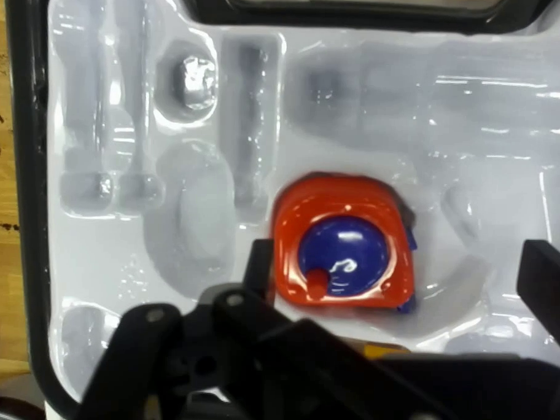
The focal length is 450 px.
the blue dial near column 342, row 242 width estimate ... 3.4 cm.
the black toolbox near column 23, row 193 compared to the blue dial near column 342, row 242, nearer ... The blue dial.
